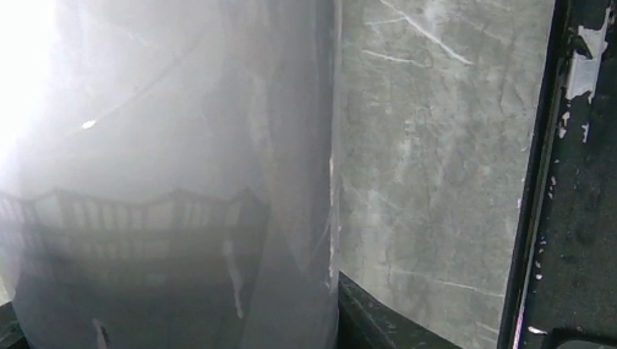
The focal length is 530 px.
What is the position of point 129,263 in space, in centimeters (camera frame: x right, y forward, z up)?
(-2.5, 6.9, -1.2)

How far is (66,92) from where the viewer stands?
60 mm

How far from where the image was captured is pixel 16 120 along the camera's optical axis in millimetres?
61

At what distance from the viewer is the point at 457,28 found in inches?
10.16

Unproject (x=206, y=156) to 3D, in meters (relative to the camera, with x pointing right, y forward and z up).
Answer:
(-0.013, 0.067, 0.002)

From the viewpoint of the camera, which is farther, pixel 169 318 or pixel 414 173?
pixel 414 173

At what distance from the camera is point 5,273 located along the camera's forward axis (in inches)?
3.01

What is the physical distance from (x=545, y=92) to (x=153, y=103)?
0.742 feet

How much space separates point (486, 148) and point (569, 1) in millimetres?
69

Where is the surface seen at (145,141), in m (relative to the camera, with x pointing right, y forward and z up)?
(-0.020, 0.064, 0.004)

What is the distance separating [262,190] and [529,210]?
0.211 m

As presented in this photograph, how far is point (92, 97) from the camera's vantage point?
0.060 metres

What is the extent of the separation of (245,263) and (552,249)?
214 millimetres

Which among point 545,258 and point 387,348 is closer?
point 387,348

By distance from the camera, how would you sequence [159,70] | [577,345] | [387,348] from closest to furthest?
[159,70]
[387,348]
[577,345]

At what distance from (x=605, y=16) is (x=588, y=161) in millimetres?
61

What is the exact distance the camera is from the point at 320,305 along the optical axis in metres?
0.091

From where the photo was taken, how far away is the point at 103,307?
7.2 centimetres

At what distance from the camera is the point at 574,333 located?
9.88 inches

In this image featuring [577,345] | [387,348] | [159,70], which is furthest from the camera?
[577,345]

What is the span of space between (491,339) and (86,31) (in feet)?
0.822

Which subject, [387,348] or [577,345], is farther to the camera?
[577,345]

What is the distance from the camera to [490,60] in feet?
0.839
